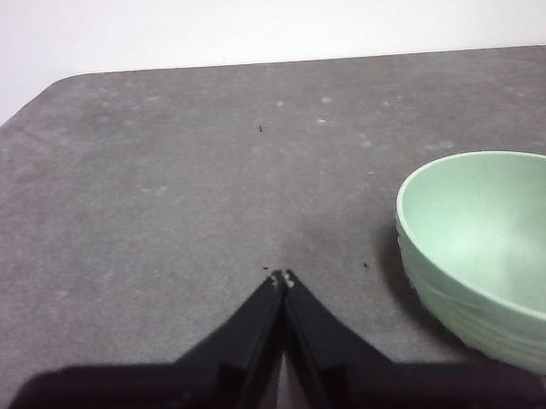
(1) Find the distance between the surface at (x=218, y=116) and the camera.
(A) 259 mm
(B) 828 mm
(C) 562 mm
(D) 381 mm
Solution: C
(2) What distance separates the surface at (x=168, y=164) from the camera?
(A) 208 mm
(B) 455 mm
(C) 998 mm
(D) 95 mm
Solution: B
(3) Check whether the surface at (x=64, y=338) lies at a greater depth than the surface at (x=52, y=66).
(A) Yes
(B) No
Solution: B
